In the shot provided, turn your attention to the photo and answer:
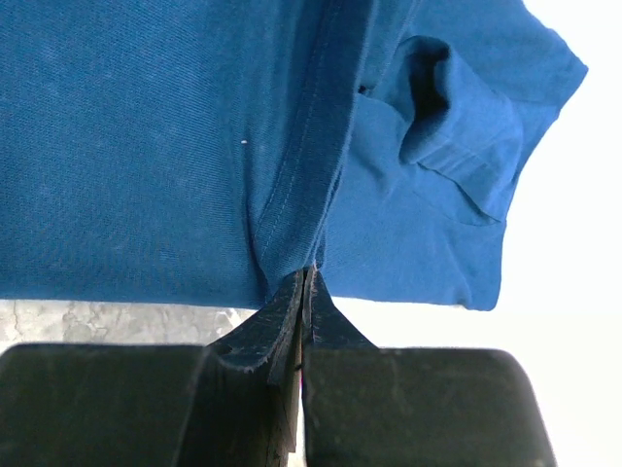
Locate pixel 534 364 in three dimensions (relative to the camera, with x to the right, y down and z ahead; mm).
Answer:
(217, 134, 381)

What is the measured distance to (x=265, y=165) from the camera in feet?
0.474

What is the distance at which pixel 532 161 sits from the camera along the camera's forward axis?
35.7 centimetres

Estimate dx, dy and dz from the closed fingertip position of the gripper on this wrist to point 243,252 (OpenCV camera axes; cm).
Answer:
(-2.4, -1.0, 0.1)

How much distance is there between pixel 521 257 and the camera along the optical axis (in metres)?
0.391

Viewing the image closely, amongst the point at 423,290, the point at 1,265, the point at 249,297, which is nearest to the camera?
the point at 1,265

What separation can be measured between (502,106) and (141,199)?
0.615 ft

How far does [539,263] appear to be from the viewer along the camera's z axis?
379mm

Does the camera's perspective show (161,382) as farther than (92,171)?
No

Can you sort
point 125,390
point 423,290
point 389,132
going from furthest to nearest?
1. point 423,290
2. point 389,132
3. point 125,390

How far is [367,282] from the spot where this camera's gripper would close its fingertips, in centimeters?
7.4

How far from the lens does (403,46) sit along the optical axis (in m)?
0.169

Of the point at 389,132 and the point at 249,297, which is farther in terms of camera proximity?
the point at 389,132

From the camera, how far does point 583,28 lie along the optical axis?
12.81 inches

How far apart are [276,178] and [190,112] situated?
39mm

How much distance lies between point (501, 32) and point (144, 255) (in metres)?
0.229

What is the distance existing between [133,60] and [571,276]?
0.395 metres

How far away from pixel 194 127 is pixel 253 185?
0.030m

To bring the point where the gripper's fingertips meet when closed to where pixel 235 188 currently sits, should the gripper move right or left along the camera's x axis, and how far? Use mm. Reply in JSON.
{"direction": "left", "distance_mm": 26}

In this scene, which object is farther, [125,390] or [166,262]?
[166,262]

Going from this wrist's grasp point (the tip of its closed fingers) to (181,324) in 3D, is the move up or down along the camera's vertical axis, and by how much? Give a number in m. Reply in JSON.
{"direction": "down", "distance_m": 0.022}

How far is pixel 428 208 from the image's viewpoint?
0.239 metres

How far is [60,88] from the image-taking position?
0.341ft

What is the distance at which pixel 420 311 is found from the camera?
306mm

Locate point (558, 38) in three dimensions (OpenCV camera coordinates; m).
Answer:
(0.167, -0.135, 0.264)

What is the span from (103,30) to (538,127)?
0.286 m

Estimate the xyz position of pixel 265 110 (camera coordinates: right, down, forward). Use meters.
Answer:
(-0.019, -0.044, 0.139)
